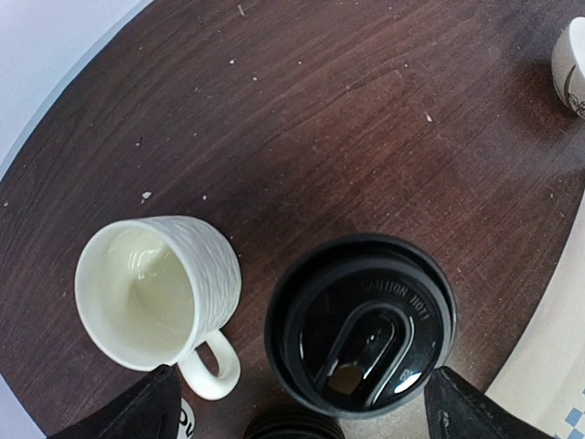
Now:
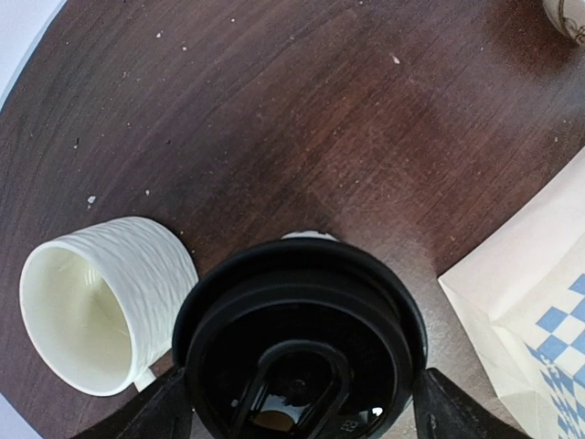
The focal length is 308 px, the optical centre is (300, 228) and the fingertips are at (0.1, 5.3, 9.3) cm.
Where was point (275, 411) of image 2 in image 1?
[348, 368]
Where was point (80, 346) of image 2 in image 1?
[121, 324]
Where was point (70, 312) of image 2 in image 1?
[112, 292]
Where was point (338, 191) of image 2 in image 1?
[372, 220]
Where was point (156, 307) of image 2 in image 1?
[215, 294]
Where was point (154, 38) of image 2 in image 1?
[227, 63]
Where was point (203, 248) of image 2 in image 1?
[249, 253]
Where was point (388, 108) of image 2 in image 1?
[418, 157]
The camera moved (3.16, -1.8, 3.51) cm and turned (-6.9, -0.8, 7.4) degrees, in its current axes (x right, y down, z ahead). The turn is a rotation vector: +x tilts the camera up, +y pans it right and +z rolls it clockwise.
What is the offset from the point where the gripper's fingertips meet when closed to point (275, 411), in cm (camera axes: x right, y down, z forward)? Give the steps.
In image 1: (348, 368)
Lens distortion: too large to triangulate
Depth ~ 9.1 cm
Right of the camera ~ -0.8 cm
Down from the camera ~ 6.2 cm
Offset = (right, down, depth) - fingertips = (-0.8, 6.2, 9.1) - (0.1, 5.3, 9.3) = (-0.9, 0.9, -0.2) cm
Between the fingers? yes
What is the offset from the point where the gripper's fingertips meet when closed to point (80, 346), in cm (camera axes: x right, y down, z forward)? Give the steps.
In image 1: (121, 324)
Lens distortion: too large to triangulate
Depth ~ 15.8 cm
Right of the camera ~ -14.6 cm
Down from the camera ~ 7.8 cm
Offset = (right, down, depth) - fingertips = (-14.6, 7.8, 15.8) - (0.1, 5.3, 9.3) = (-14.7, 2.5, 6.5) cm
Between the fingers? no
